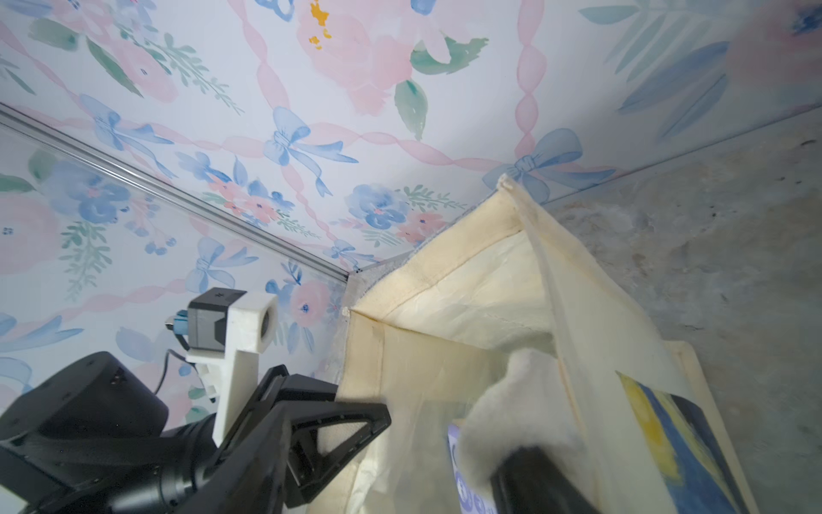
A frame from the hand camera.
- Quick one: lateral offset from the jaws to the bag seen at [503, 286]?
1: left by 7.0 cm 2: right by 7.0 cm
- 2
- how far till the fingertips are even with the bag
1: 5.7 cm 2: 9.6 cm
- 2
